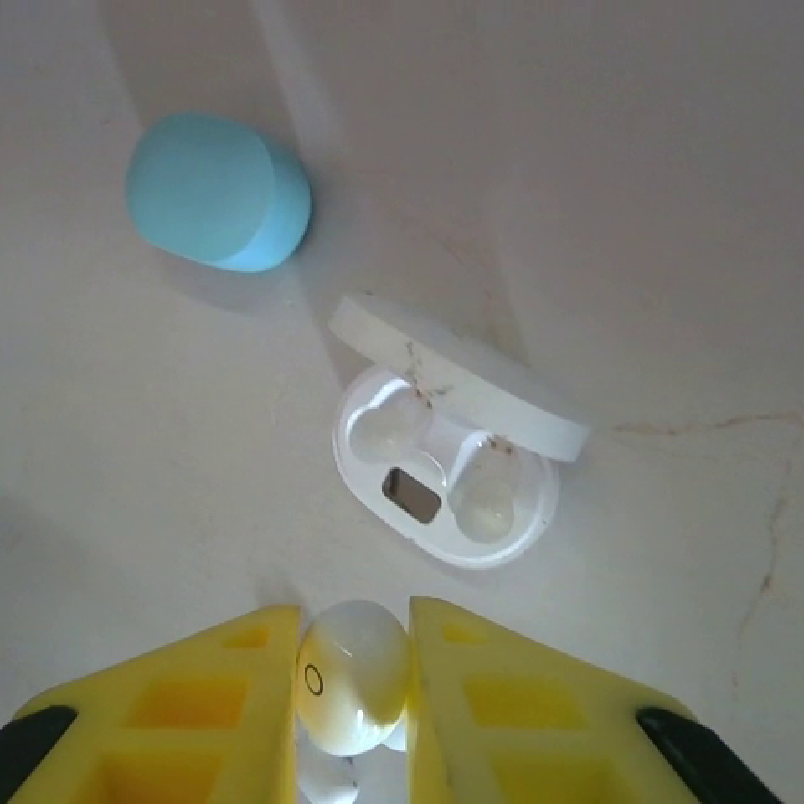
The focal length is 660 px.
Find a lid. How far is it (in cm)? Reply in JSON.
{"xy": [471, 381], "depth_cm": 11.7}
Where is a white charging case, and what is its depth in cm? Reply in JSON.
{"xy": [453, 436], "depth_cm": 15.7}
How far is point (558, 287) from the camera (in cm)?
16.0
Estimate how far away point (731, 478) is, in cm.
14.1
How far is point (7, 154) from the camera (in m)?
0.28
